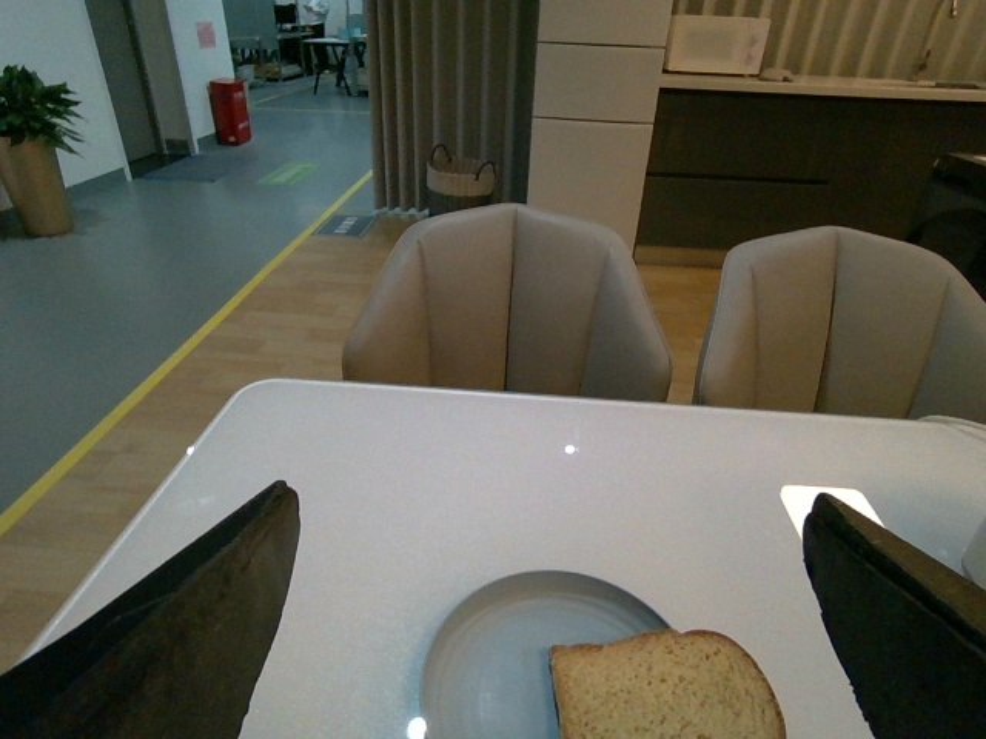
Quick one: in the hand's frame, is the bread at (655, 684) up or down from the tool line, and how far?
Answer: 31.8 cm down.
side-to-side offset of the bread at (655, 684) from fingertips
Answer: 10.2 cm right.
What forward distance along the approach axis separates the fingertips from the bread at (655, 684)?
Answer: 17.7 cm.
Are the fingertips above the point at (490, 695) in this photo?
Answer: Yes.
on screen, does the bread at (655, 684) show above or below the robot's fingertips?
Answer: Below.
